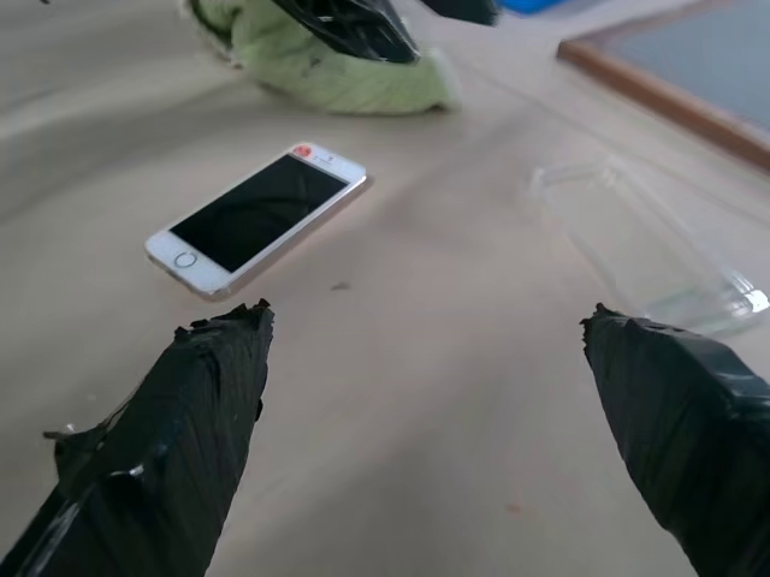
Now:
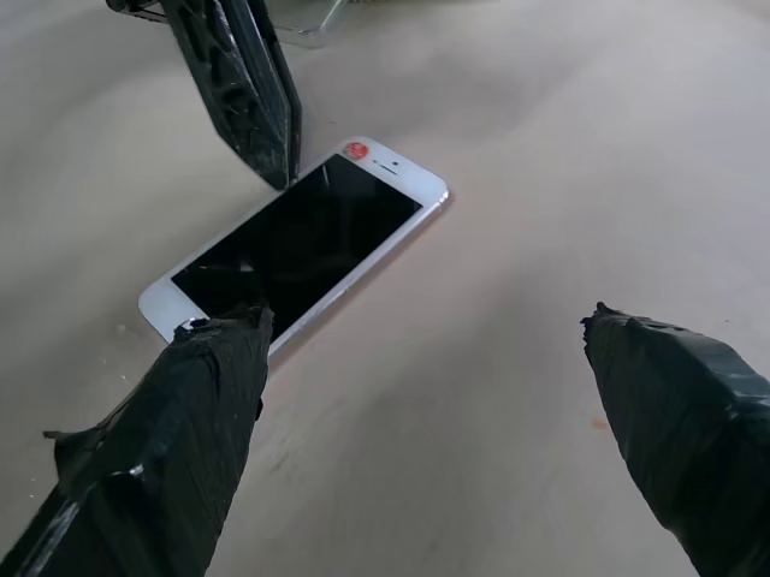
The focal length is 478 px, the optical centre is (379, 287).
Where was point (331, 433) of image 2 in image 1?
[256, 524]
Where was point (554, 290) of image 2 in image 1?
[476, 396]
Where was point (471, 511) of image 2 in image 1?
out of view
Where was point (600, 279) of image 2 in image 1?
[519, 388]
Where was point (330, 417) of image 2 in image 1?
[257, 508]
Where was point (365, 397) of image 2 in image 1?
[292, 490]
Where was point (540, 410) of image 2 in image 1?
[452, 512]
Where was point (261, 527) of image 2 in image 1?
out of view
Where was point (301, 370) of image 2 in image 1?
hidden
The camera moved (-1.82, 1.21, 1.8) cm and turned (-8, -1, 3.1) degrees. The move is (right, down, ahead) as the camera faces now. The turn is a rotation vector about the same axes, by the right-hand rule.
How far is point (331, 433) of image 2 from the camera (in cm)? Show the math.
Same point in image 1: (256, 524)
Lens distortion: small
With the camera's turn undone = (256, 524) rotated by (8, 1, -3.1) degrees = (282, 451)
Disparity in x = 282 − 331 = -49 px
Pixels from centre = 282 − 379 = -97 px
Depth = (focal length × move right − pixels from centre × move ahead) / disparity = (478 × (-1.82) − (-97) × 1.8) / (-49) = (-869.96 − (-174.6)) / (-49) = -695.36 / (-49) = 14.2 cm
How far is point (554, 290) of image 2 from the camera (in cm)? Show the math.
Same point in image 1: (476, 396)
Lens distortion: small
With the camera's turn undone = (476, 396) rotated by (8, 1, -3.1) degrees = (486, 322)
Disparity in x = 486 − 554 = -68 px
Pixels from centre = 486 − 379 = 107 px
Depth = (focal length × move right − pixels from centre × move ahead) / disparity = (478 × (-1.82) − 107 × 1.8) / (-68) = (-869.96 − 192.6) / (-68) = -1062.56 / (-68) = 15.6 cm
